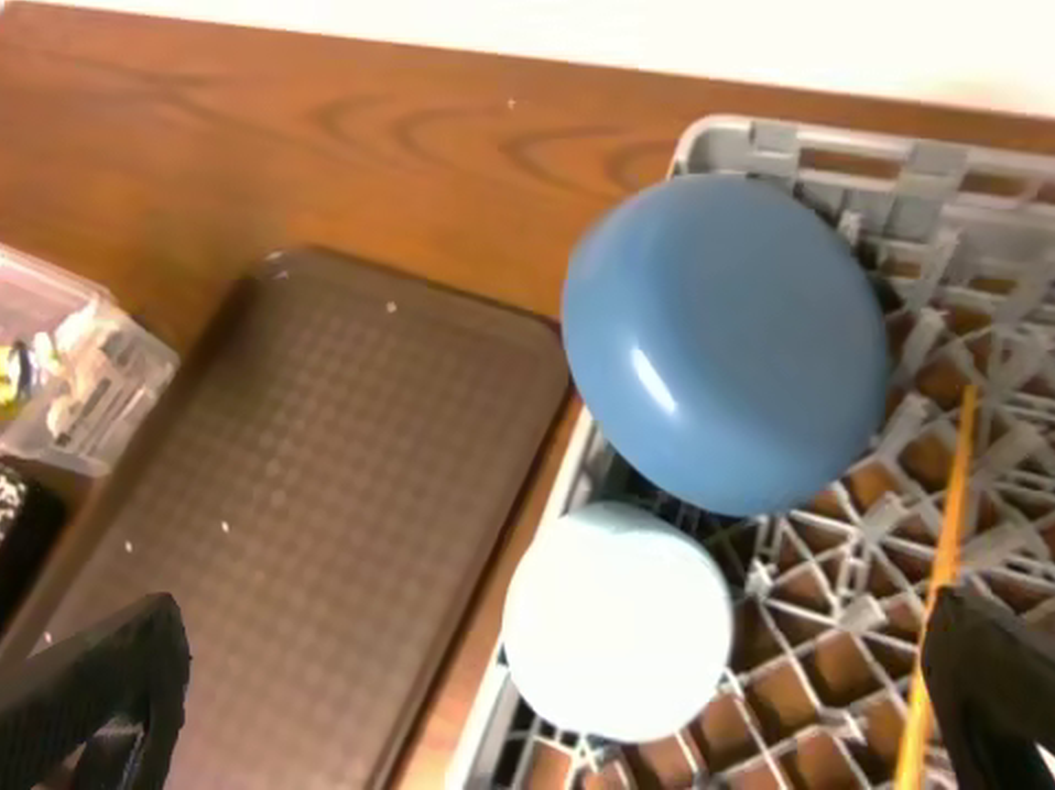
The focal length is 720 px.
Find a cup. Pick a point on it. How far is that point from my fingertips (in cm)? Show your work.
Where the fingertips would meet: at (560, 652), depth: about 9.5 cm
Cup: at (617, 621), depth: about 32.7 cm
Ahead = object depth - fingertip depth = 32.7 - 9.5 = 23.2 cm
Right of the fingertips: about 2.6 cm
Down from the fingertips: about 7.1 cm
Straight-line distance = sqrt(ahead^2 + right^2 + down^2) = sqrt(23.2^2 + 2.6^2 + 7.1^2) = 24.4 cm
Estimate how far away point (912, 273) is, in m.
0.477
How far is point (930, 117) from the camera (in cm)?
53.3
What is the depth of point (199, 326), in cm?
59.0
